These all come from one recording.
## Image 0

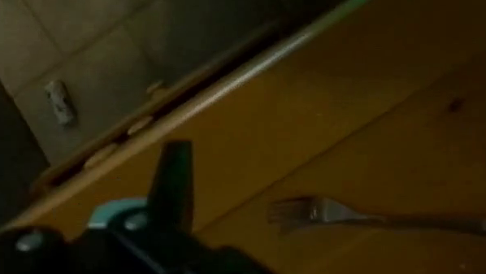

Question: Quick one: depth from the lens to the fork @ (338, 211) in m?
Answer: 0.47 meters

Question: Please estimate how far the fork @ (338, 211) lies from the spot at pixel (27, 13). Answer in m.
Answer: 1.16 meters

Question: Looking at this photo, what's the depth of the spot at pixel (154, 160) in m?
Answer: 0.47 meters

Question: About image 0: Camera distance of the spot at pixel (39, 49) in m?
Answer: 1.42 meters

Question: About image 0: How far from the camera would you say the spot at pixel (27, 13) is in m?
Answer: 1.41 meters

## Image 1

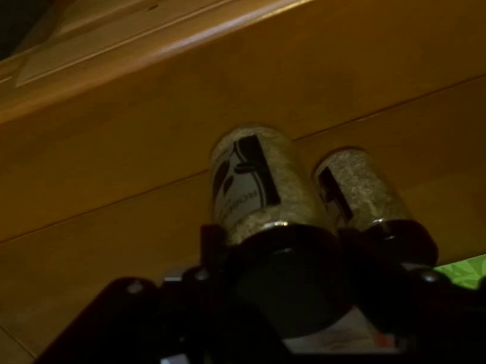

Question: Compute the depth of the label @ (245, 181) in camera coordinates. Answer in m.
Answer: 0.20 meters

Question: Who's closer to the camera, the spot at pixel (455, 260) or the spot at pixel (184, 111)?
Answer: The spot at pixel (184, 111)

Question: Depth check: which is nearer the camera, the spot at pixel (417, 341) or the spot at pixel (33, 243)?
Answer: The spot at pixel (417, 341)

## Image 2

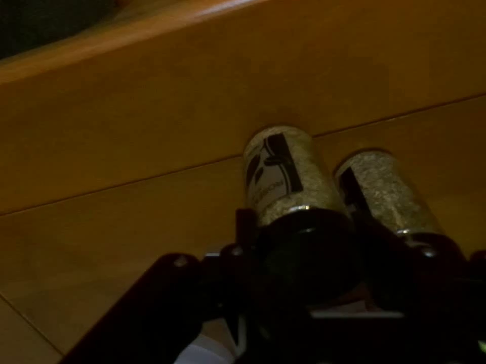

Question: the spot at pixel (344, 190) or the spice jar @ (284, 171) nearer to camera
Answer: The spice jar @ (284, 171)

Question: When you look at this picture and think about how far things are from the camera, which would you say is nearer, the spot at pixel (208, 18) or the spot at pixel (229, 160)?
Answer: The spot at pixel (208, 18)

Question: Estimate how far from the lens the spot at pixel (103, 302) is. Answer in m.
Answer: 0.31 meters

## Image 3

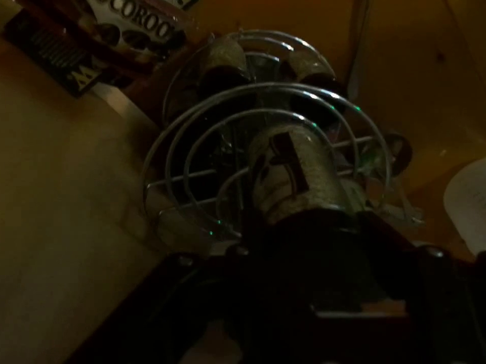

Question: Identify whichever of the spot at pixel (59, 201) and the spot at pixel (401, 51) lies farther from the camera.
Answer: The spot at pixel (401, 51)

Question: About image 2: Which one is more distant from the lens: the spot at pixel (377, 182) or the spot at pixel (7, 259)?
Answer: The spot at pixel (7, 259)

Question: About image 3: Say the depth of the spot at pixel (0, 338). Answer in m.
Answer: 0.17 meters

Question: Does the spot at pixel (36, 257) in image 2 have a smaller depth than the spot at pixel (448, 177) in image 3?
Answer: Yes

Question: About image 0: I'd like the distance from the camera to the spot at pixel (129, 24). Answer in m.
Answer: 1.40 meters

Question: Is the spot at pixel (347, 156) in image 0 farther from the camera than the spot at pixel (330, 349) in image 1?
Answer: Yes

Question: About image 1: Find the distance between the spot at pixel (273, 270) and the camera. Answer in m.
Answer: 0.16 meters

